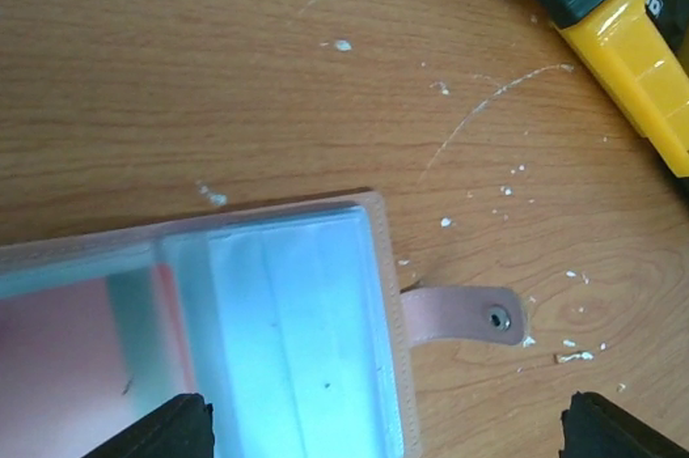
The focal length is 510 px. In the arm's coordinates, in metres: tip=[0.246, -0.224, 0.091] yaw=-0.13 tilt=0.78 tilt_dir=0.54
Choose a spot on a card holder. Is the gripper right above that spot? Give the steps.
Card holder: pixel (273, 312)
Spot straight below the gripper: (242, 362)
Error right in the image ≈ 0.009 m
Error up in the image ≈ 0.014 m
Image right, in the arm's axes = (cos(yaw), sin(yaw)) = (cos(-0.13), sin(-0.13)) = (0.992, -0.130)
Image up, in the arm's axes = (-sin(yaw), cos(yaw)) = (0.130, 0.992)
Move = error right * image right + error up * image up = 0.009 * (0.992, -0.130) + 0.014 * (0.130, 0.992) = (0.011, 0.013) m
New position = tip + move = (0.246, -0.224) + (0.011, 0.013) = (0.257, -0.211) m
Distance to move = sqrt(0.011^2 + 0.013^2) = 0.017 m
Lined up (within 0.02 m)? 0.017 < 0.02, so yes
